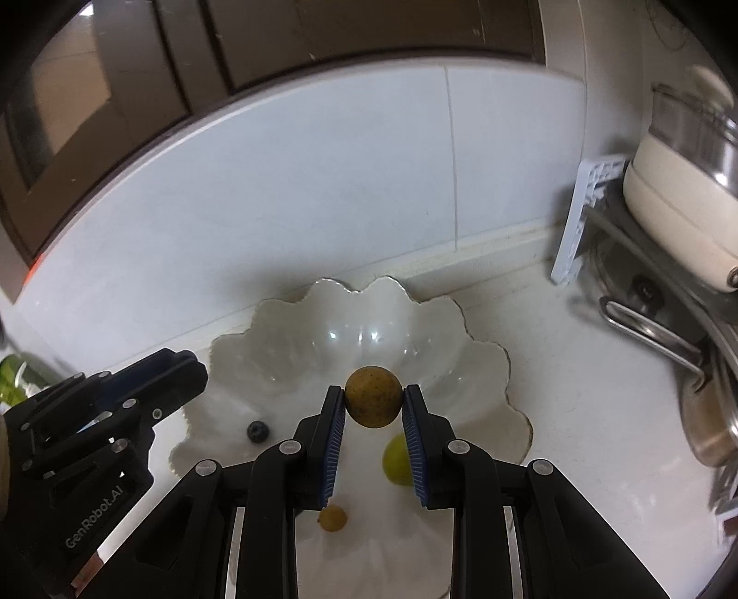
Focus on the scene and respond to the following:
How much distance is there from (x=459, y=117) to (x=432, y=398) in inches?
9.66

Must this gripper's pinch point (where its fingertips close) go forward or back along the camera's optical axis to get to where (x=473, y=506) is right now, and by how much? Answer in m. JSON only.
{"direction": "back", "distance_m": 0.076}

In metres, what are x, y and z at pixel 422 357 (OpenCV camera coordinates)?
(0.043, 0.037, 0.248)

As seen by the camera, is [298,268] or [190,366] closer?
[190,366]

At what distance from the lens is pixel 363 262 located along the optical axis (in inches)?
11.22

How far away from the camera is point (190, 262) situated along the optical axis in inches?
8.80

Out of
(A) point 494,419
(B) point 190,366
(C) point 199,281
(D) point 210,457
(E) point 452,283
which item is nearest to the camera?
(B) point 190,366

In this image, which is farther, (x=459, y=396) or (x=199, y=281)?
(x=199, y=281)

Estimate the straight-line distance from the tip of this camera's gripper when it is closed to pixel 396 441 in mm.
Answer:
82

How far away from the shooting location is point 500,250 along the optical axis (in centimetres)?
30.2

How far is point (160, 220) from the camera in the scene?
18.4 centimetres

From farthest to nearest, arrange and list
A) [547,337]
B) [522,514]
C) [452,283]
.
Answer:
[452,283], [547,337], [522,514]

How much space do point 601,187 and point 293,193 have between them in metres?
0.293

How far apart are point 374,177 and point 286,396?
0.726 feet

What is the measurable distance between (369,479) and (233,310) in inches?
8.56

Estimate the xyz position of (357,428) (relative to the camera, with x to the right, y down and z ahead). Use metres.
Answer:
(-0.015, 0.100, 0.240)

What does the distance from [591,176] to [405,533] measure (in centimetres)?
34.2

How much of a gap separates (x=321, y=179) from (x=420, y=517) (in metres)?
0.277

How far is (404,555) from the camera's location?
5.96 inches

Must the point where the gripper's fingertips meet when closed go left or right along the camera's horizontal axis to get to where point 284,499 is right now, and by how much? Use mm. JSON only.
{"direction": "left", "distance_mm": 23}

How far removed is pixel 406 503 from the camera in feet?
0.616

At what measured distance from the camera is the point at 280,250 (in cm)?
24.8

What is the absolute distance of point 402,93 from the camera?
0.553 feet

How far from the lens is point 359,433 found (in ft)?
0.775

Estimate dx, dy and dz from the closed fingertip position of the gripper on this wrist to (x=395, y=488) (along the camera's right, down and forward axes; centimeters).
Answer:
(1.6, 10.2, 6.9)

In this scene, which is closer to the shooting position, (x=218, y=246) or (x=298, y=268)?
(x=218, y=246)

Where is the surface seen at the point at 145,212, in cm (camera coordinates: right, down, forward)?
(-19.5, -8.9, 17.2)
